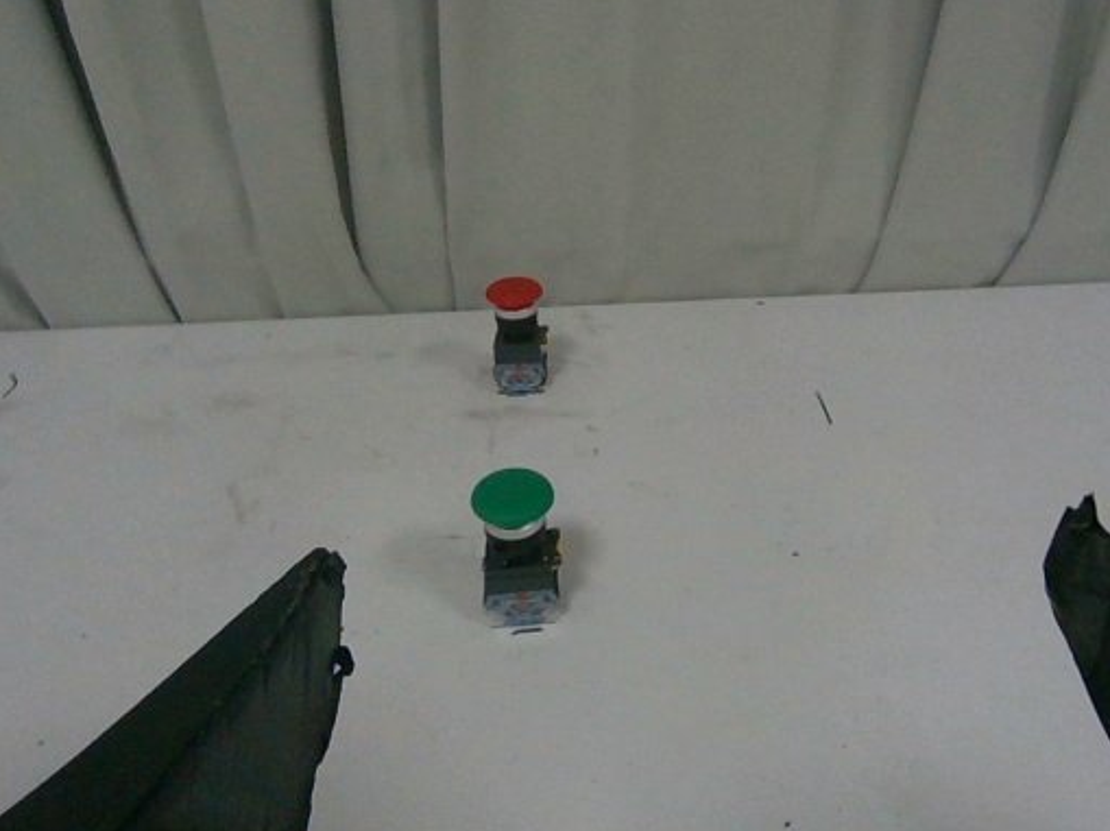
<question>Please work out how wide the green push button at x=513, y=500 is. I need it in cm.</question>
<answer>approx. 3.7 centimeters</answer>
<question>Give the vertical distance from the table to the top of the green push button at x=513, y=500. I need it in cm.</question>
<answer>approx. 7.7 centimeters</answer>
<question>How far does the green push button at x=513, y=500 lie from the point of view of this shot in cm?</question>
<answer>approx. 40.4 centimeters</answer>
